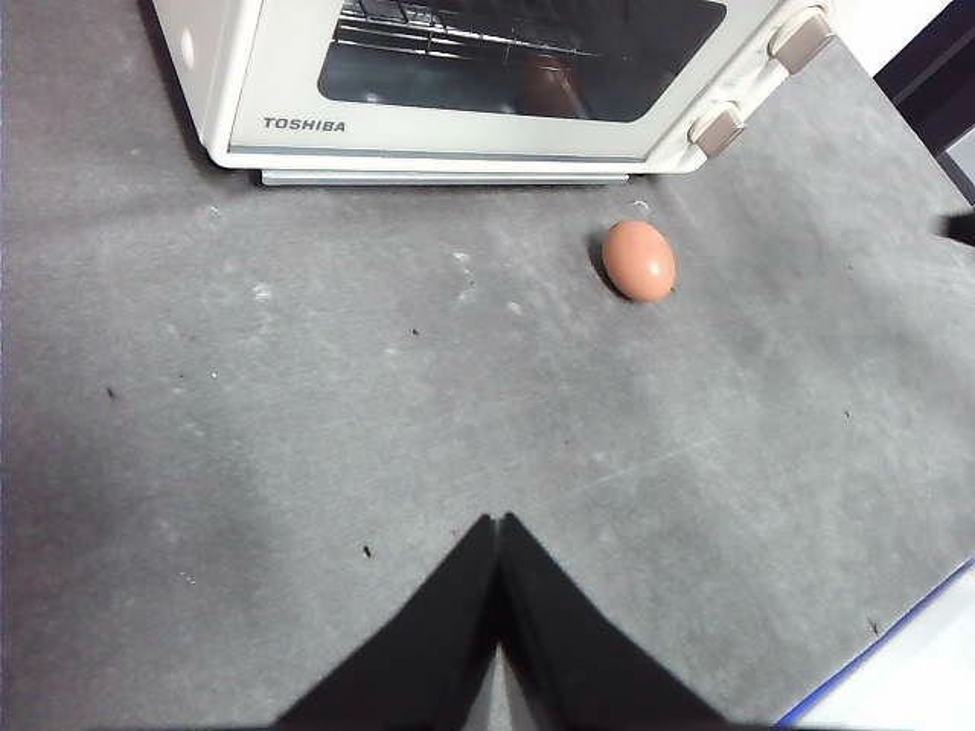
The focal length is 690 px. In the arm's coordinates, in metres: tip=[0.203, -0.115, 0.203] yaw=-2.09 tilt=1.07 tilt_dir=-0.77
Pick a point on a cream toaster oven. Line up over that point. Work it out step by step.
Cream toaster oven: pixel (340, 92)
Going straight down, the gripper lands at: (295, 729)
Error right in the image ≈ -0.043 m (measured in the arm's xy plane; from this camera angle, the point appears right of the landing spot)
Error up in the image ≈ 0.251 m
Image right, in the arm's axes = (cos(yaw), sin(yaw)) = (cos(-2.09), sin(-2.09)) = (-0.496, -0.868)
Image up, in the arm's axes = (-sin(yaw), cos(yaw)) = (0.868, -0.496)
Move = error right × image right + error up × image up = -0.043 × (-0.496, -0.868) + 0.251 × (0.868, -0.496) = (0.239, -0.087) m
New position = tip + move = (0.203, -0.115) + (0.239, -0.087) = (0.442, -0.202) m
Length of the move = √(0.239² + (-0.087)²) = 0.254 m
Lined up to begin with (within 0.02 m)? 0.254 ≥ 0.02, so no
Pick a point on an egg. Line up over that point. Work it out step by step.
Egg: pixel (637, 258)
Going straight down, the gripper lands at: (295, 729)
Error right in the image ≈ 0.163 m
Error up in the image ≈ 0.282 m
Image right, in the arm's axes = (cos(yaw), sin(yaw)) = (cos(-2.09), sin(-2.09)) = (-0.496, -0.868)
Image up, in the arm's axes = (-sin(yaw), cos(yaw)) = (0.868, -0.496)
Move = error right × image right + error up × image up = 0.163 × (-0.496, -0.868) + 0.282 × (0.868, -0.496) = (0.164, -0.281) m
New position = tip + move = (0.203, -0.115) + (0.164, -0.281) = (0.367, -0.396) m
Length of the move = √(0.164² + (-0.281)²) = 0.325 m
Lined up to begin with (within 0.02 m)? 0.325 ≥ 0.02, so no
